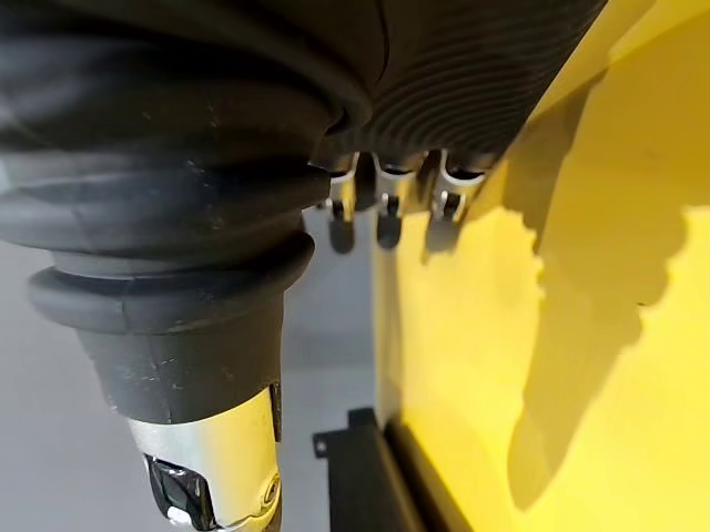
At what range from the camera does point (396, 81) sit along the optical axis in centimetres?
6.6

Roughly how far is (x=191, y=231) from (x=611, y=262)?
98 millimetres

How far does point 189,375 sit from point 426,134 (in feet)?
0.254

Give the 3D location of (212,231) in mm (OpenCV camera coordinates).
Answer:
(-21, -8, 51)

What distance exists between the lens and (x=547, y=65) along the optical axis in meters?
0.065

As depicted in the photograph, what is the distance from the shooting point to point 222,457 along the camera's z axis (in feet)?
0.266

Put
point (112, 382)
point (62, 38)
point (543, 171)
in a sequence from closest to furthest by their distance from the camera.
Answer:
1. point (62, 38)
2. point (112, 382)
3. point (543, 171)

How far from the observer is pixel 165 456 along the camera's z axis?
7.8cm

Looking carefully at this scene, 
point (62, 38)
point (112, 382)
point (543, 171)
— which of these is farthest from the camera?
point (543, 171)

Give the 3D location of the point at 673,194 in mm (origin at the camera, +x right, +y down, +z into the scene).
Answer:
(71, -19, 71)

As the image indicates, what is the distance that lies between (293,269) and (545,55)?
0.063m

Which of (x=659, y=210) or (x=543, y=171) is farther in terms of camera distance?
(x=543, y=171)

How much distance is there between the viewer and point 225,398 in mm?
73

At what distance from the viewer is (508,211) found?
117mm

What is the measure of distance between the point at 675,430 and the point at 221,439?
0.342ft

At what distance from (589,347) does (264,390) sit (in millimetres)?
89

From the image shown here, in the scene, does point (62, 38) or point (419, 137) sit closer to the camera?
point (62, 38)

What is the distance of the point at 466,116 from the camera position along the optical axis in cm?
7.8

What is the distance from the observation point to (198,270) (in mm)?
57

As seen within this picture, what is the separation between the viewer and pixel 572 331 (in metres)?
0.098

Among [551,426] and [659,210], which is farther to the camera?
[551,426]

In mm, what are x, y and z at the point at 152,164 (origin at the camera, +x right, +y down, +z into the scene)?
(-26, -16, 45)

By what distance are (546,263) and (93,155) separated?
0.374ft
